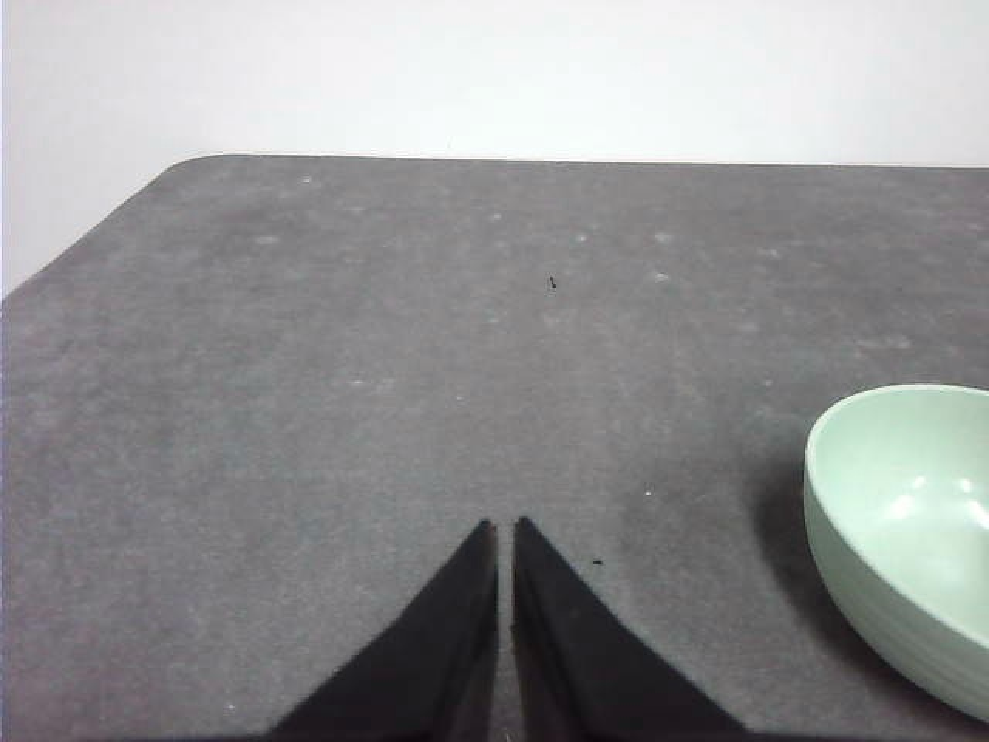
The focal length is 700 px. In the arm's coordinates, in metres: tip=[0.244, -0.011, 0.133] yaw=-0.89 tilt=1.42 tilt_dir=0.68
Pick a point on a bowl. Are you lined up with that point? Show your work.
Bowl: pixel (898, 455)
Going straight down, the gripper lands: below the picture
Error right in the picture ≈ 0.155 m
Error up in the picture ≈ 0.134 m
Picture right, in the arm's axes = (cos(yaw), sin(yaw)) = (cos(-0.89), sin(-0.89)) = (0.629, -0.777)
Picture up, in the arm's axes = (-sin(yaw), cos(yaw)) = (0.777, 0.629)
Move = error right × picture right + error up × picture up = 0.155 × (0.629, -0.777) + 0.134 × (0.777, 0.629) = (0.202, -0.036) m
Goal = tip + move = (0.244, -0.011) + (0.202, -0.036) = (0.446, -0.047) m
Distance to move = √(0.202² + (-0.036)²) = 0.205 m
Lined up (within 0.02 m)? 0.205 ≥ 0.02, so no
